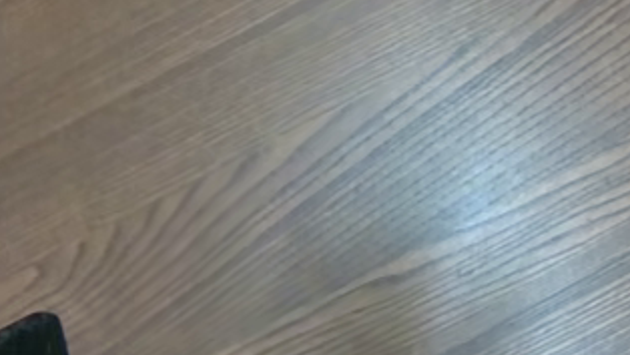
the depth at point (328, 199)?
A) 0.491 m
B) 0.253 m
A) 0.491 m

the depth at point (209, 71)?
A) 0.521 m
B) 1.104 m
A) 0.521 m

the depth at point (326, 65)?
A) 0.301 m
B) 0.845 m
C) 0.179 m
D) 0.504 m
D) 0.504 m

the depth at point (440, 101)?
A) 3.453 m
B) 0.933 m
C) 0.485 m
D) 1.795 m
C) 0.485 m

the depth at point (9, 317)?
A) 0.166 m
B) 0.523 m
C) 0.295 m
B) 0.523 m

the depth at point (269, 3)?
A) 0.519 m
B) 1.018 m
A) 0.519 m

